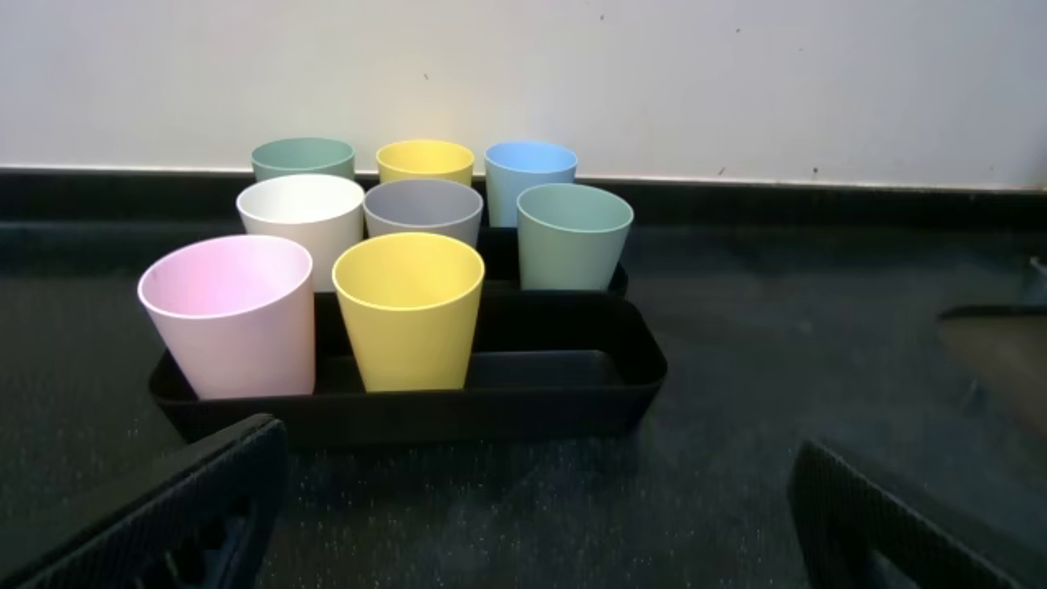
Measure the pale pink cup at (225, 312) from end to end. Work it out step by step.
Physical size ≈ 8.1 cm
Edge pixels: (223, 238), (228, 396)
Size in pixels = √((228 - 223)² + (396 - 238)²) = 158 px
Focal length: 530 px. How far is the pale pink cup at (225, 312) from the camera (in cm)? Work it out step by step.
Depth = focal length · physical size / size in pixels = 530 · 8.1 / 158 = 27.2 cm
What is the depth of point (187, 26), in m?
0.389
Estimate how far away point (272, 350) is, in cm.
24.8
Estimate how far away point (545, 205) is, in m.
0.361
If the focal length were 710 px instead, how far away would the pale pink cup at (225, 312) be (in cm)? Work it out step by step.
Depth = focal length · physical size / size in pixels = 710 · 8.1 / 158 = 36.4 cm
